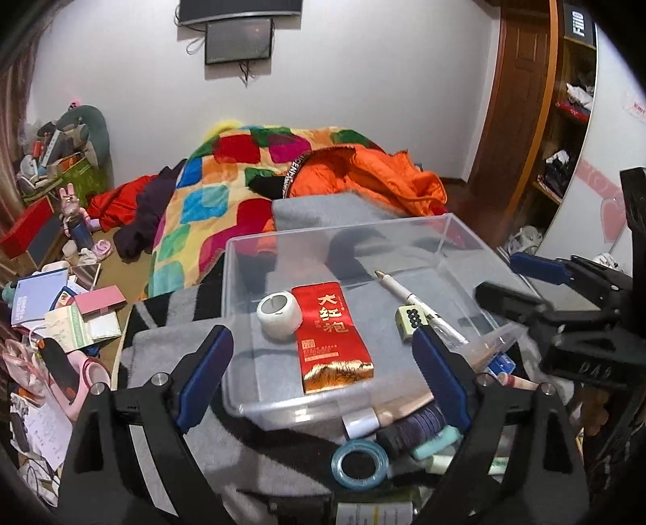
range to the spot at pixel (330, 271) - 10.7 inches
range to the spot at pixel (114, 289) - 20.4 inches
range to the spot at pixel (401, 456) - 5.4 inches
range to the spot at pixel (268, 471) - 5.0 inches
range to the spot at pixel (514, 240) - 47.6 inches
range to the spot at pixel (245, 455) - 5.3 inches
